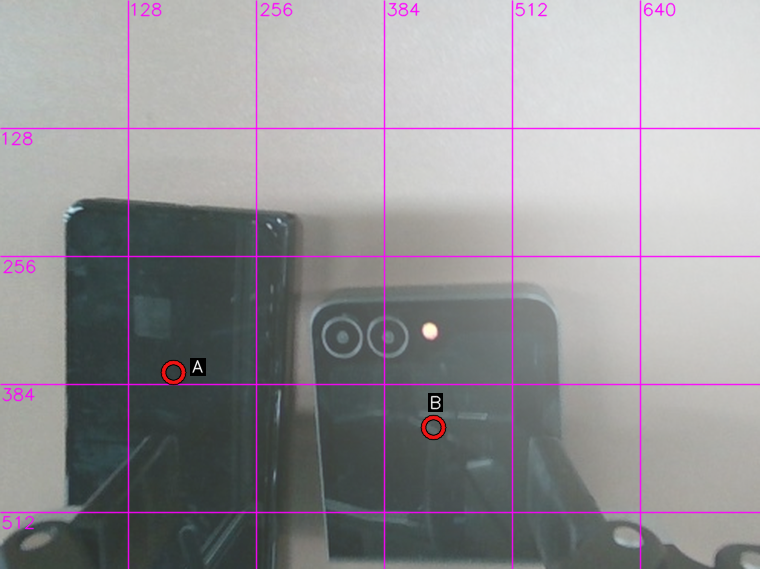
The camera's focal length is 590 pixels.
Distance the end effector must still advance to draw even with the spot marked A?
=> 0.02 meters
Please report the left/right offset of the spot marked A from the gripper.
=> Left by 0.06 meters
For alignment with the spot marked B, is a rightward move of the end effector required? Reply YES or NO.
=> YES
